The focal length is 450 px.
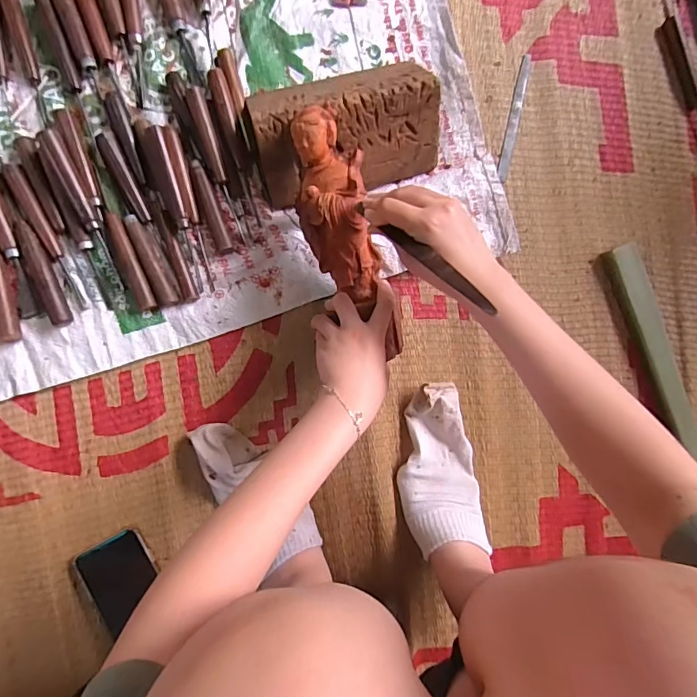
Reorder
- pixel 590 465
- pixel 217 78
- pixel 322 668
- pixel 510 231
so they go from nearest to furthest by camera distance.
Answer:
pixel 322 668, pixel 590 465, pixel 217 78, pixel 510 231

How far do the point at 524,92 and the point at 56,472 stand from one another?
72.8 centimetres

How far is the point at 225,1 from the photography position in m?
0.527

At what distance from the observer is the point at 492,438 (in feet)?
1.919

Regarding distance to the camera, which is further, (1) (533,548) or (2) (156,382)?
(1) (533,548)

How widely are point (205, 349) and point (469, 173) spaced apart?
38.2cm

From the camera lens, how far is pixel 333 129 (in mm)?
455

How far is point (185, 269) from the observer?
0.522 meters

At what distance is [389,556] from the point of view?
557 mm

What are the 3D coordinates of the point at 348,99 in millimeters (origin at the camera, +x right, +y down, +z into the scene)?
(0, -265, 482)

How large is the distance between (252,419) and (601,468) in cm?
36.9

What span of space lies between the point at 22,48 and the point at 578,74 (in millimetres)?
663

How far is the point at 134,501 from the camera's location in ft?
1.749

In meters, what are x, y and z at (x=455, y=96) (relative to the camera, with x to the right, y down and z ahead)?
(0.129, -0.305, 0.549)

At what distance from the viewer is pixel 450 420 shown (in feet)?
1.812

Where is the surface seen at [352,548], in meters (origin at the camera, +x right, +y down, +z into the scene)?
(0.005, 0.248, 0.564)

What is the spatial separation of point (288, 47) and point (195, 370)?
0.395 meters

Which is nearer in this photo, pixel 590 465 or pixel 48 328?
pixel 590 465

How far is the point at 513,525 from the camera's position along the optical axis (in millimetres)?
593

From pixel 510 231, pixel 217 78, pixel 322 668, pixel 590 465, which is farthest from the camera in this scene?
pixel 510 231

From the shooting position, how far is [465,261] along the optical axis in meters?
0.376

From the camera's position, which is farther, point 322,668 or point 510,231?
point 510,231

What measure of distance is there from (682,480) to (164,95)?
615 mm
